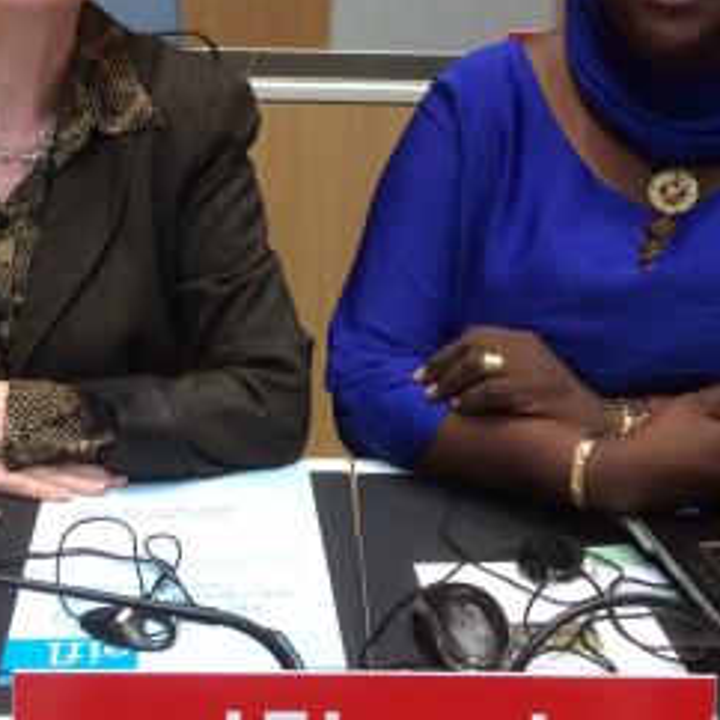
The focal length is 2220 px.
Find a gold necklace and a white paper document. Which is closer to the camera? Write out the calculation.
Gold necklace: pixel (664, 209), depth ~ 168.6 cm
White paper document: pixel (209, 560), depth ~ 143.7 cm
Depths: 143.7 < 168.6
Closer to the camera: white paper document
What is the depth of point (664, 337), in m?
1.661
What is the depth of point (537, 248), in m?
1.689
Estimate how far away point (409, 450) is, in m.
1.582
